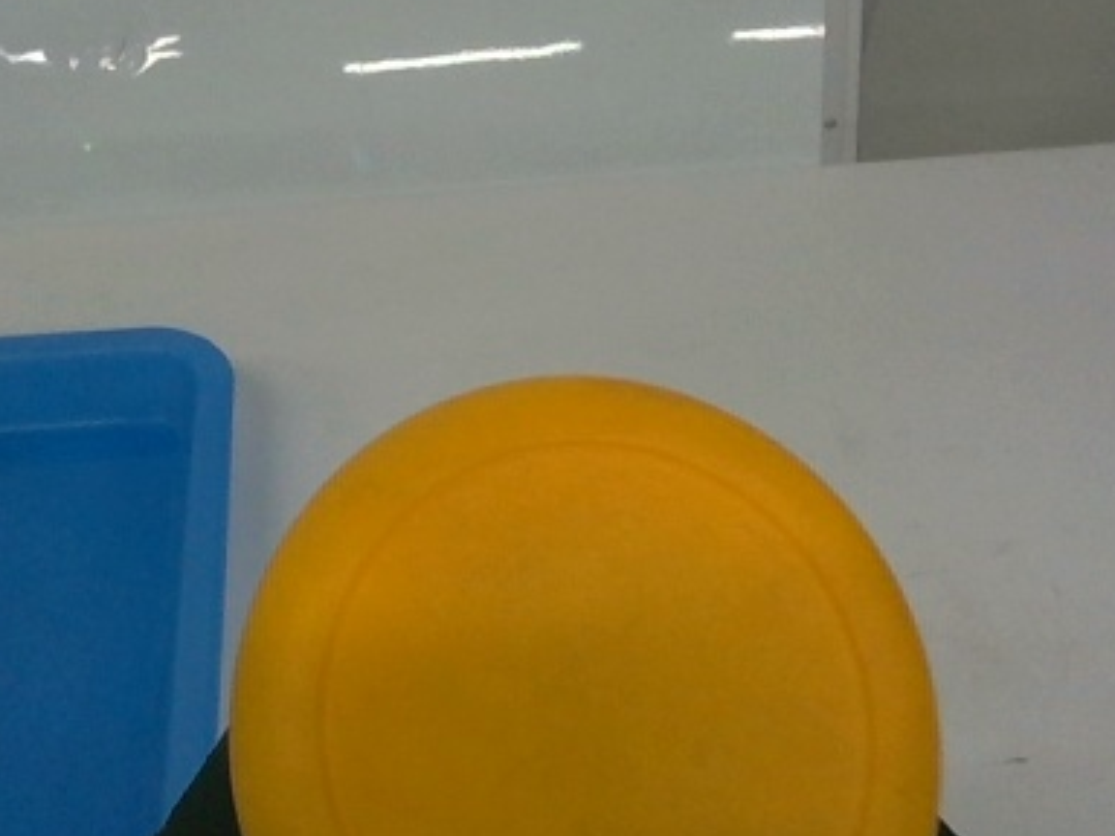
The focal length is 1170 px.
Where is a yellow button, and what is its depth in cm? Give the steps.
Position in the image: (587, 744)
Edges: (233, 705), (933, 705)
Size in pixels = 933 - 233 = 700 px
Real size ~ 4.0 cm
Depth = focal length * real size / size in pixels = 1170 * 4.0 / 700 = 6.7 cm
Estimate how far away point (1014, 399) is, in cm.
47.1
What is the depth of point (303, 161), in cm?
60.4
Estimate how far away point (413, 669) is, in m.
0.065
